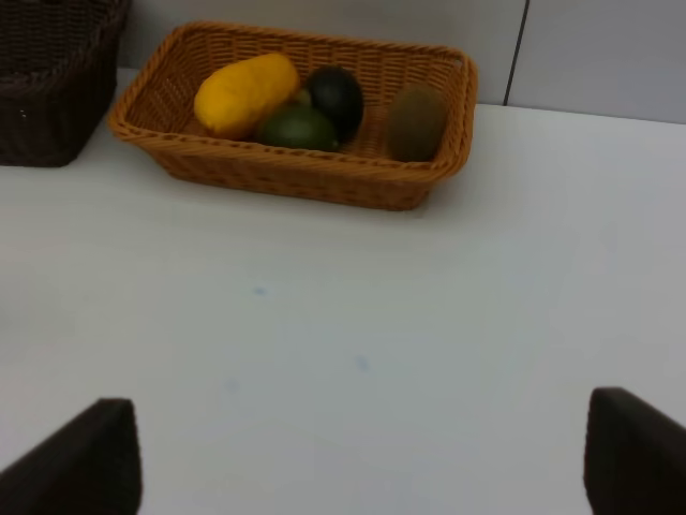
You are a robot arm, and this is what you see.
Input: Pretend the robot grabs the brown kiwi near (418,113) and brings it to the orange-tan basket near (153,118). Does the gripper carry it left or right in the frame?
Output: left
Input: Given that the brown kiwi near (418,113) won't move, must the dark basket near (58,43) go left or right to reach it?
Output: right
